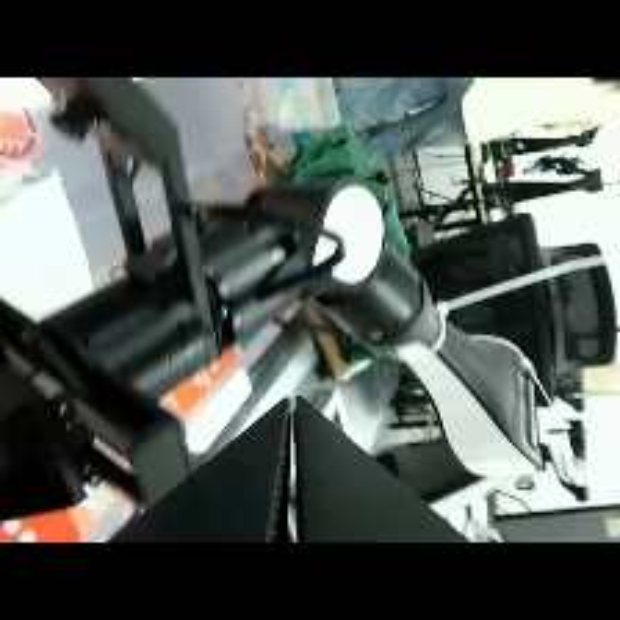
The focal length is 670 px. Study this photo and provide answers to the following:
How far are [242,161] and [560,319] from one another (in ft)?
3.493

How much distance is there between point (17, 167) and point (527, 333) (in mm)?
1404

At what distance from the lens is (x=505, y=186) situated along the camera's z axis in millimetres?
2490

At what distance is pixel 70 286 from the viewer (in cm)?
54.5

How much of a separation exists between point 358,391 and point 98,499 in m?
0.612

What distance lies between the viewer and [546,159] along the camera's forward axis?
8.641ft

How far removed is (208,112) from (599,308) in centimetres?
119.9

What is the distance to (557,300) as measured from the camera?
5.257ft

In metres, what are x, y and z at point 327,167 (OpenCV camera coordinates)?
(0.049, -0.195, 0.843)

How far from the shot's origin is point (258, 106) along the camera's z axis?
35.30 inches

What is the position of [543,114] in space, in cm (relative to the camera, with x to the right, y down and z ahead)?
(79.4, -64.3, 207.3)

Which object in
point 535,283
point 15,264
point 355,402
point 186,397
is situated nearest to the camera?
point 15,264

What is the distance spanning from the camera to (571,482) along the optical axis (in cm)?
276.3

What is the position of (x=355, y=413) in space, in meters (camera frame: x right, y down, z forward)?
(0.107, 0.150, 1.072)

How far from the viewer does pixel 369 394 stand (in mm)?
1151

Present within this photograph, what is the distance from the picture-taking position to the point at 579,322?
5.341ft

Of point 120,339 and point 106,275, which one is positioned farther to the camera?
point 106,275

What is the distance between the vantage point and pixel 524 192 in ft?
8.072

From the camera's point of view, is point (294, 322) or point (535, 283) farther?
point (535, 283)

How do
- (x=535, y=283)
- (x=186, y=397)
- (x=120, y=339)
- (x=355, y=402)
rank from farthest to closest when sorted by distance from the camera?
(x=535, y=283), (x=355, y=402), (x=186, y=397), (x=120, y=339)

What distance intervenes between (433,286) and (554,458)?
159.7cm

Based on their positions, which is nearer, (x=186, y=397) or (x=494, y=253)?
(x=186, y=397)

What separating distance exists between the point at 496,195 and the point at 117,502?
222.4 centimetres
